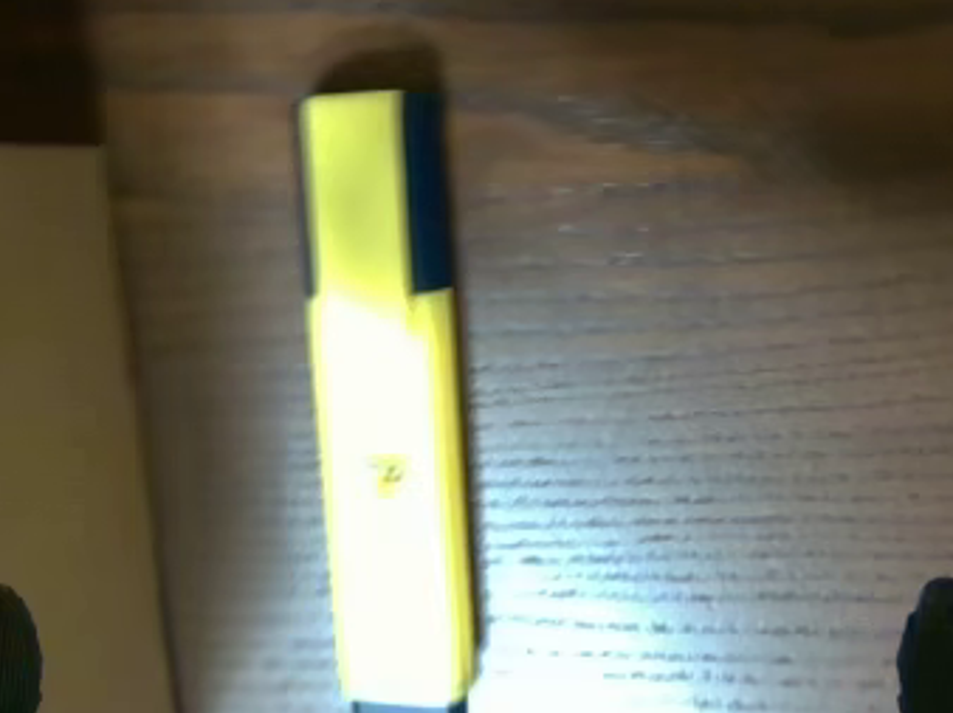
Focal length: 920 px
the yellow highlighter located at (370, 133) left/right of gripper = left
camera depth of the yellow highlighter located at (370, 133) (inches) = 5.7
wrist frame vert delta from the gripper's centerline to the yellow highlighter located at (370, 133) (inches) = 1.5 up
